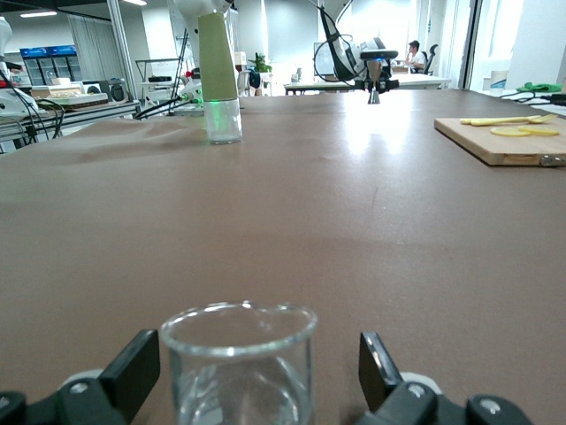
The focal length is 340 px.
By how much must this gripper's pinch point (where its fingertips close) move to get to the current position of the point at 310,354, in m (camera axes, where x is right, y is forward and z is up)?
(0.024, 0.007, -0.011)

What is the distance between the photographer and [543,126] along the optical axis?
61.9 centimetres

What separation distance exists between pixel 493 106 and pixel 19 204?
1181mm

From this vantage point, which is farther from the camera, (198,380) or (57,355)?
(57,355)

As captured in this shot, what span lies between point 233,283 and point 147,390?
0.102 m

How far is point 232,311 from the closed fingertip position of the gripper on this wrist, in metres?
0.046

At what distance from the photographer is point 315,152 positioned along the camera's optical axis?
58.0 centimetres

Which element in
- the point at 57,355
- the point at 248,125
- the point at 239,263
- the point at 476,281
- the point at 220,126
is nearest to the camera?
the point at 57,355

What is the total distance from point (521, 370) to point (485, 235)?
0.145m

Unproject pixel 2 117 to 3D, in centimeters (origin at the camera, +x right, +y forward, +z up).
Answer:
(-115.2, 138.0, 39.4)

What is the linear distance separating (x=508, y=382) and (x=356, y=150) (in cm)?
47.2

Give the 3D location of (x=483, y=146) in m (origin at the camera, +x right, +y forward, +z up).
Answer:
(0.287, 0.492, 0.098)

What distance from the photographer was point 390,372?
0.116 metres

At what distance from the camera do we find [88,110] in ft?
5.526

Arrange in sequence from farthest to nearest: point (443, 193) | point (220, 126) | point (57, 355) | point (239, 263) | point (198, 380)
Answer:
point (220, 126) → point (443, 193) → point (239, 263) → point (57, 355) → point (198, 380)

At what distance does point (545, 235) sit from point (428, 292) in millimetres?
141

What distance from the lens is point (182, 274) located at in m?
0.248

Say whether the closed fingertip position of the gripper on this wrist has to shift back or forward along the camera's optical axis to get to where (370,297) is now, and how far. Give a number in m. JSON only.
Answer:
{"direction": "forward", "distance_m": 0.050}

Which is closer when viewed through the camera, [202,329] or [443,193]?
[202,329]

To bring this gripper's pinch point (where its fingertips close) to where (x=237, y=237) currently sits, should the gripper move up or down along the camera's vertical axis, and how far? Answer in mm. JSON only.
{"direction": "up", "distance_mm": 39}

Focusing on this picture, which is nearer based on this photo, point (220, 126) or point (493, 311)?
point (493, 311)

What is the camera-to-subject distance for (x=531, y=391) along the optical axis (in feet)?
0.484

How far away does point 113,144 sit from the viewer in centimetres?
71.0

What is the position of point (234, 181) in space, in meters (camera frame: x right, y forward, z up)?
(-0.066, 0.450, 0.042)

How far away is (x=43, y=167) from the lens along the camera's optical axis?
567 mm

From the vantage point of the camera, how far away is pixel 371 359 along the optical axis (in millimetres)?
128

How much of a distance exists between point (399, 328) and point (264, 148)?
0.486 metres
